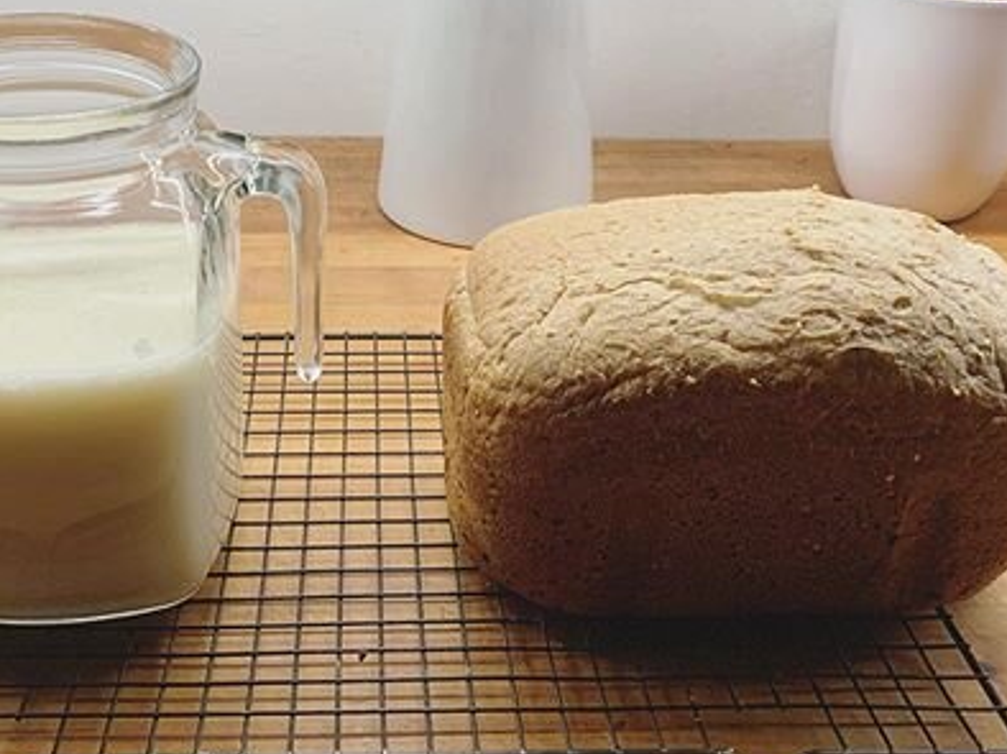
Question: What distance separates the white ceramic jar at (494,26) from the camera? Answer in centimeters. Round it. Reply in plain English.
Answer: Estimated at 96 cm.

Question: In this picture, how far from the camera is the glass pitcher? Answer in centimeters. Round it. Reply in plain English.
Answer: 71 cm.

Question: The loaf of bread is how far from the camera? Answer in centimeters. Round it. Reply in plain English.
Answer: Somewhere near 72 cm.

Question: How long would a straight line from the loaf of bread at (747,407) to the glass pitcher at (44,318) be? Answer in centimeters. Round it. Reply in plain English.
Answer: ~26 cm

